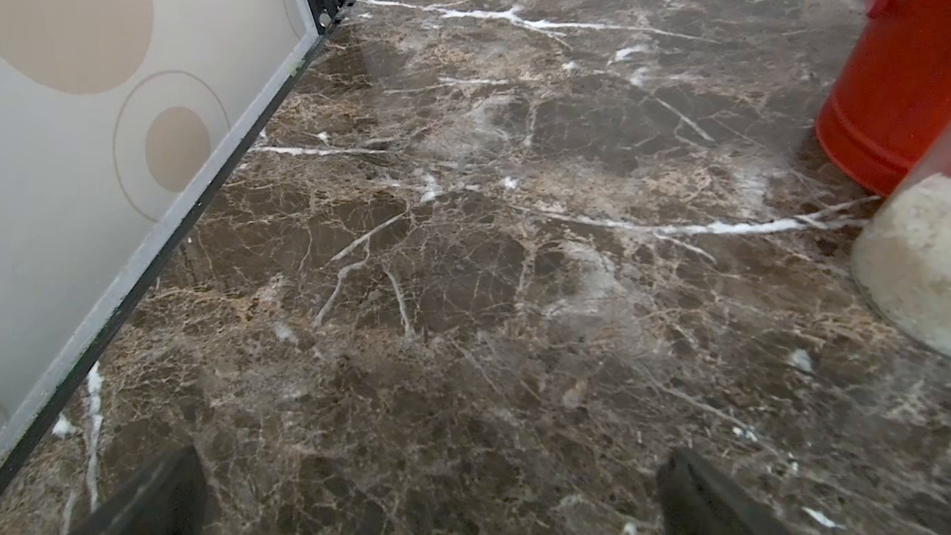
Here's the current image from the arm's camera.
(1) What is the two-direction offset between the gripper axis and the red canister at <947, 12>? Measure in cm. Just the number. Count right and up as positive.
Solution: (18.6, 7.3)
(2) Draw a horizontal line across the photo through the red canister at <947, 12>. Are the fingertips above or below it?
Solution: below
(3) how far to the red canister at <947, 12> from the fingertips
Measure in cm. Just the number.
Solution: 23.1
